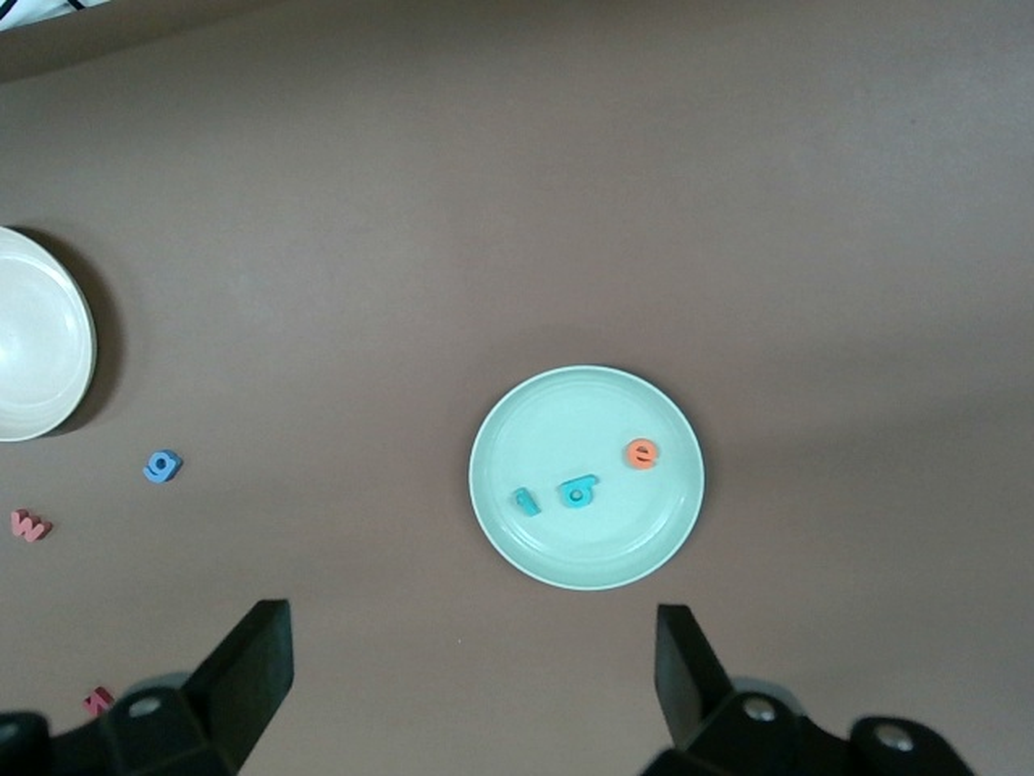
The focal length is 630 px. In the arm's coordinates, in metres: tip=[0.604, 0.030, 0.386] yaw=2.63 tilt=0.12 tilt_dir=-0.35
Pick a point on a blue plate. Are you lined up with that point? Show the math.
Blue plate: at (587, 510)
Spot straight below the gripper: (556, 400)
Error right in the image ≈ 0.026 m
Error up in the image ≈ -0.100 m
Image right, in the arm's axes = (cos(yaw), sin(yaw)) = (cos(2.63), sin(2.63)) = (-0.872, 0.490)
Image up, in the arm's axes = (-sin(yaw), cos(yaw)) = (-0.490, -0.872)
Move = error right · image right + error up · image up = 0.026 · (-0.872, 0.490) + (-0.100) · (-0.490, -0.872) = (0.026, 0.100) m
Target = tip + move = (0.604, 0.030) + (0.026, 0.100) = (0.630, 0.130) m
Length of the move = √(0.026² + 0.100²) = 0.103 m
Lined up (within 0.02 m)? 0.103 ≥ 0.02, so no
